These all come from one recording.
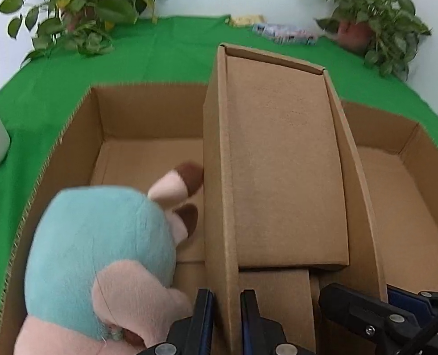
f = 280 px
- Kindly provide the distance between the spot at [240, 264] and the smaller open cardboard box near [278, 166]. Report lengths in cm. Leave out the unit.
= 6.0
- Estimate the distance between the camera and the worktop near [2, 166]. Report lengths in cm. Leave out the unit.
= 28.1
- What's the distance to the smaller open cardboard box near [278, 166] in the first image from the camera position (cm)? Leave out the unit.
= 15.6
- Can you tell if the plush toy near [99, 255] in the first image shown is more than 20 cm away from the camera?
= No
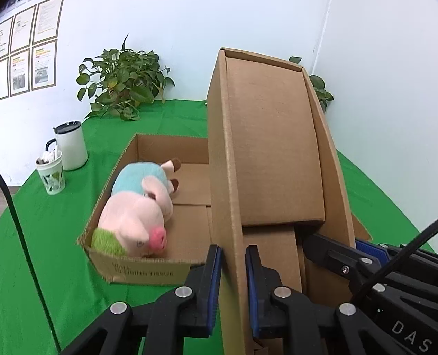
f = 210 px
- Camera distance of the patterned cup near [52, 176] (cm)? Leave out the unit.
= 35.0
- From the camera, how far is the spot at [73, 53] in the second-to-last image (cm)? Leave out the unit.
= 56.5
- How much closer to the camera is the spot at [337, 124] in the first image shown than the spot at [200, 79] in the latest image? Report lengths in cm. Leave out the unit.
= 92.4
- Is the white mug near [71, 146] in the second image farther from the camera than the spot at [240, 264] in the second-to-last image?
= Yes
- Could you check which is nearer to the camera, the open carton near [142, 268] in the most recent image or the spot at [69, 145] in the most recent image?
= open carton near [142, 268] in the most recent image
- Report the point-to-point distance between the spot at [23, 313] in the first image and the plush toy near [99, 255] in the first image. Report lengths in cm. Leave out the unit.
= 7.1
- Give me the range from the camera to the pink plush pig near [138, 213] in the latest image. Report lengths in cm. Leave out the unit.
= 24.7
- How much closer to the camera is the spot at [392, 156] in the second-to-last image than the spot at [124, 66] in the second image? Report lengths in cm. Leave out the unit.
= 44.4
